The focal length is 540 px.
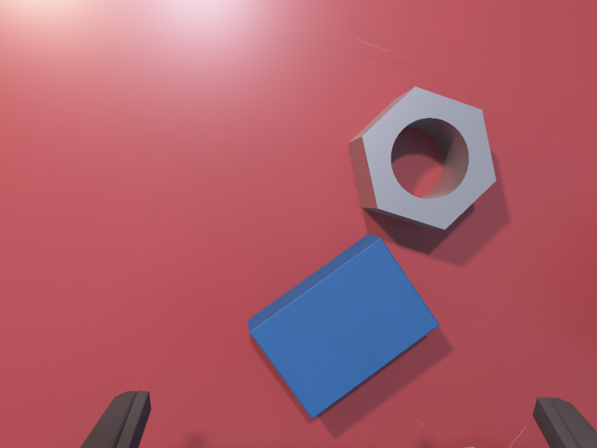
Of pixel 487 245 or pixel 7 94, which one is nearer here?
pixel 7 94

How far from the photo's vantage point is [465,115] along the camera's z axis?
0.166 meters

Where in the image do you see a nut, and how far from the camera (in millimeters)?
(455, 146), 175 millimeters

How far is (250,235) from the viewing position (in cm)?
18.0

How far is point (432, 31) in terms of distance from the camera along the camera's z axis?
185 mm

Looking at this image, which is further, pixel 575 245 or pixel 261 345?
pixel 575 245

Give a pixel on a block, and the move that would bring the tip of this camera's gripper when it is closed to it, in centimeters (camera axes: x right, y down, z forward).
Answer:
(342, 324), offset (0.5, 0.0, 7.1)

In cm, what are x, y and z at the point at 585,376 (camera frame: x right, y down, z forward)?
(10.4, 5.5, 19.7)

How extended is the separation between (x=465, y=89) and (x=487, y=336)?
0.087 m

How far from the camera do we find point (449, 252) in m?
0.189

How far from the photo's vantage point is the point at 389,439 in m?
0.189

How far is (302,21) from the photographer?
0.179m

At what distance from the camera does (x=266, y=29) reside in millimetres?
178

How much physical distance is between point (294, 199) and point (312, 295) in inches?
1.35

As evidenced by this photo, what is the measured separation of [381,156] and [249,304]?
0.214ft

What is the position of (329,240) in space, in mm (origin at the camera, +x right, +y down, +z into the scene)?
(10, 5, 183)

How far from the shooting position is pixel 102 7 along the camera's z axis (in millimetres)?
172

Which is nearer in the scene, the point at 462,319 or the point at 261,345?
the point at 261,345

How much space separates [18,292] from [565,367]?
189 mm
